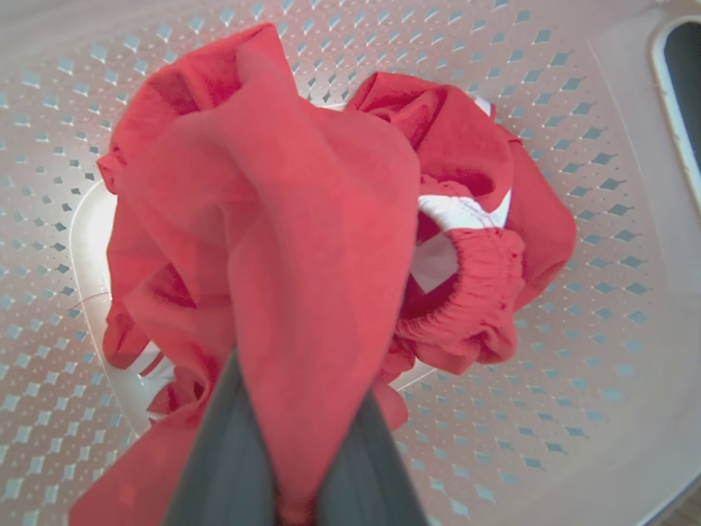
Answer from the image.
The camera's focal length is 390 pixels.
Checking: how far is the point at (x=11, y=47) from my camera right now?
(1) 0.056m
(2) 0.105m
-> 2
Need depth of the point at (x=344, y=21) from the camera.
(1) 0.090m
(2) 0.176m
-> 2
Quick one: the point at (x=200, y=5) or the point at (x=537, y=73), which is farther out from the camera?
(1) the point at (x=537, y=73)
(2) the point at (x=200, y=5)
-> 1
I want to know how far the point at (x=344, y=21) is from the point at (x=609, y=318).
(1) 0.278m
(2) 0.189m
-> 2
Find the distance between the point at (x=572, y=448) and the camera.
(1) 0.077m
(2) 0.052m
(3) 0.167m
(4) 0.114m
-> 3
